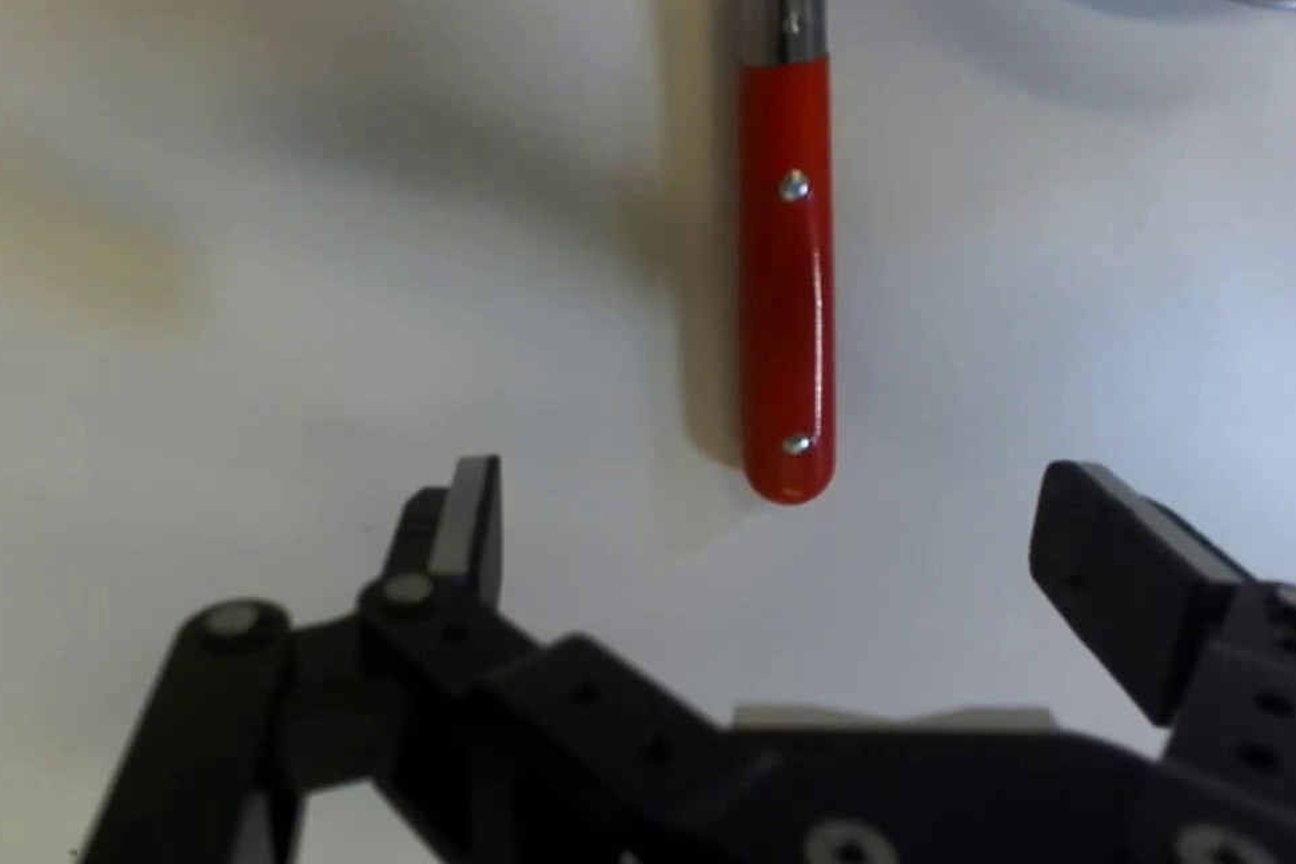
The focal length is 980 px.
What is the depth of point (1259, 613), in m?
0.116
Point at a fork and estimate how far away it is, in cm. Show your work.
Pixel: (790, 291)
Endpoints: (737, 203), (832, 203)
Apparent size = 832 − 737 = 95 px
Actual size ≈ 1.6 cm
Depth = focal length × actual size / apparent size = 980 × 1.6 / 95 = 16.5 cm
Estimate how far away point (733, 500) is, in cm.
20.7
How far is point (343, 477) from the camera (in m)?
0.200
